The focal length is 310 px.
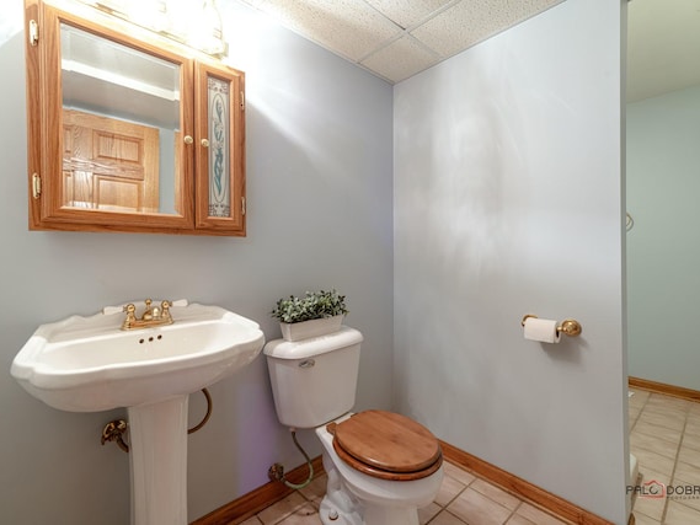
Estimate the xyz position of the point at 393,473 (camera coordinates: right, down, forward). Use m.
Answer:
(0.14, 0.68, 0.99)

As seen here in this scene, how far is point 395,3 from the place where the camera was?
52.5 inches

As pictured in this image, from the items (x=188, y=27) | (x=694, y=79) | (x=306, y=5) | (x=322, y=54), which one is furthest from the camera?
(x=694, y=79)

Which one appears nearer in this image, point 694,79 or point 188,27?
point 188,27

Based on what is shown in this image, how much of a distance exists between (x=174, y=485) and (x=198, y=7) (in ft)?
5.32

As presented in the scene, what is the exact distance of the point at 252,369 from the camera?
1396 millimetres

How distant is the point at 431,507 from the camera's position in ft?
4.72

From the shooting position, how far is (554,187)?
136 centimetres

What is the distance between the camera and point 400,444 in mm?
1116

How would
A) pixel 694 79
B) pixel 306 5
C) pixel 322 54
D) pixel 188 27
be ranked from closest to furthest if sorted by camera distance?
1. pixel 188 27
2. pixel 306 5
3. pixel 322 54
4. pixel 694 79

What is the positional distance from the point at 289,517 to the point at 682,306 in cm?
315

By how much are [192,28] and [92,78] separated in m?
0.38

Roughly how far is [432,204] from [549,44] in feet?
2.81

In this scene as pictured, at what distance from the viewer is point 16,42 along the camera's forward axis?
92 centimetres

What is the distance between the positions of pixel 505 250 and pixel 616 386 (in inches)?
27.1

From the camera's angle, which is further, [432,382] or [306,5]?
[432,382]

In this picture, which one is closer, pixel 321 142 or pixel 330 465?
pixel 330 465

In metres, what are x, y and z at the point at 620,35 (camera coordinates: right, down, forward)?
(1.03, -0.87, 1.18)

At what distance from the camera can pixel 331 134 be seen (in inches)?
65.7

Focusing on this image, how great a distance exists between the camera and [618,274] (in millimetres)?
1200

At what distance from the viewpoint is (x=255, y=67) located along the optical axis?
138 cm

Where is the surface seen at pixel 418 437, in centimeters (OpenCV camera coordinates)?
(26, 66, 117)

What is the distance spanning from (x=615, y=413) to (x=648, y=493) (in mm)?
697
